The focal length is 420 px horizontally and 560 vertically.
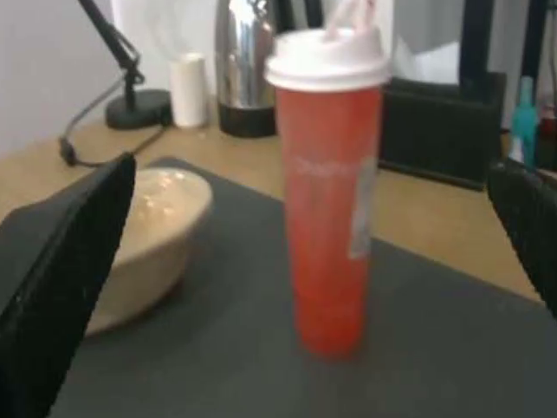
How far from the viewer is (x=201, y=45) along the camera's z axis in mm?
983

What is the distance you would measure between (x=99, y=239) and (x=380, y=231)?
16.88 inches

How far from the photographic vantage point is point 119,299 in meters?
0.36

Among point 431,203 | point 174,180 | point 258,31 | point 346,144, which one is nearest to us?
point 346,144

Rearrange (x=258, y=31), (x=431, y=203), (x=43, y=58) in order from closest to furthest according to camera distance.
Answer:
(x=431, y=203) < (x=258, y=31) < (x=43, y=58)

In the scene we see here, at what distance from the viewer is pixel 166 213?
45.9 centimetres

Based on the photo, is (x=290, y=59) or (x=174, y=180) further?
(x=174, y=180)

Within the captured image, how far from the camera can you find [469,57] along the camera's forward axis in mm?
727

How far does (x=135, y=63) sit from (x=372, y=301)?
0.65 meters

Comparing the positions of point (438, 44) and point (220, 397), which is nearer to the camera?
point (220, 397)

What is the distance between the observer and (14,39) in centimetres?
105.2

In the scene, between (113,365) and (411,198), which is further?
(411,198)

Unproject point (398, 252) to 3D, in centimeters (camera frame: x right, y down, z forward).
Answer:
(13.0, 3.5, 45.9)

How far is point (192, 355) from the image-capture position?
0.36 meters

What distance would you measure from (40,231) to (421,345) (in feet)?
1.09

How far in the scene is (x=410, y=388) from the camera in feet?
1.07

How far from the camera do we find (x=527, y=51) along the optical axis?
1119 millimetres

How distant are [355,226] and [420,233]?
0.684 ft

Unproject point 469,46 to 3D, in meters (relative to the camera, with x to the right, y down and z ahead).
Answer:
(0.334, -0.214, 0.723)

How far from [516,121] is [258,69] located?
55.9 cm

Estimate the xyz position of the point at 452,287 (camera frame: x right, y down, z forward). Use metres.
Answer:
(0.169, 0.056, 0.413)

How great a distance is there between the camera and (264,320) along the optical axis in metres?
0.39

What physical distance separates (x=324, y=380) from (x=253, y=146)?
42.6 centimetres
